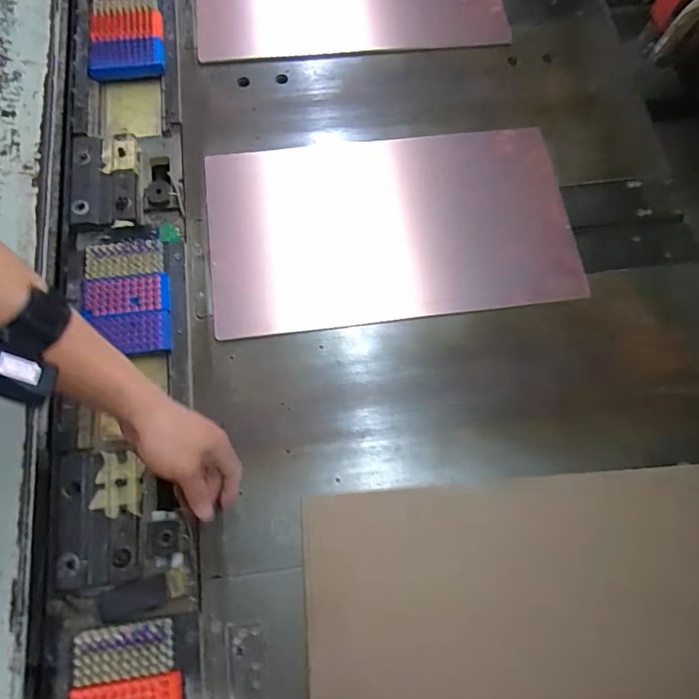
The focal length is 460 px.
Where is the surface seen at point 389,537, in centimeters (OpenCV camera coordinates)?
(4.8, 22.5, 55.6)

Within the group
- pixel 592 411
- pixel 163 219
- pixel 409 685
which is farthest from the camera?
pixel 163 219

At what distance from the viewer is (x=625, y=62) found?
72.1 centimetres

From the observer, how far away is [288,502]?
0.562 meters

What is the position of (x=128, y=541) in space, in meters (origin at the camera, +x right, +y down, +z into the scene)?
(-0.263, 0.228, 0.551)

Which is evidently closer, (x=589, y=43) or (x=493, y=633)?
(x=493, y=633)

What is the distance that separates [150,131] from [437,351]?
57.4cm

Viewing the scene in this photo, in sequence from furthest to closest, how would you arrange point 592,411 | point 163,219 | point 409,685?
point 163,219, point 592,411, point 409,685

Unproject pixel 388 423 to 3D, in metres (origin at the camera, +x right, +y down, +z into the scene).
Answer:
(0.050, 0.095, 0.594)

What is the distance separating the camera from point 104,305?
611 millimetres

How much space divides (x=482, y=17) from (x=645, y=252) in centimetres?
48.3

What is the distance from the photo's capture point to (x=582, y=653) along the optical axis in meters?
0.523

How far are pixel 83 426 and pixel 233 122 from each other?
49.4 cm

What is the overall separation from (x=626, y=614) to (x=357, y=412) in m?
0.387

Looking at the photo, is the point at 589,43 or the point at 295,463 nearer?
the point at 295,463

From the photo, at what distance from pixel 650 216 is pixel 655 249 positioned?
57 mm

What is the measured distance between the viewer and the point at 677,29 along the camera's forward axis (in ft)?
1.917

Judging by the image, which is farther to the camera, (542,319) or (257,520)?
(542,319)

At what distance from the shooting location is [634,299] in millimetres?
645

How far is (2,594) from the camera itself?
1.569ft

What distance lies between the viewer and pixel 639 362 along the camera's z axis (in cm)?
61.5

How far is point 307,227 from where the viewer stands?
0.676 meters

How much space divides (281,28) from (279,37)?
1.8 cm
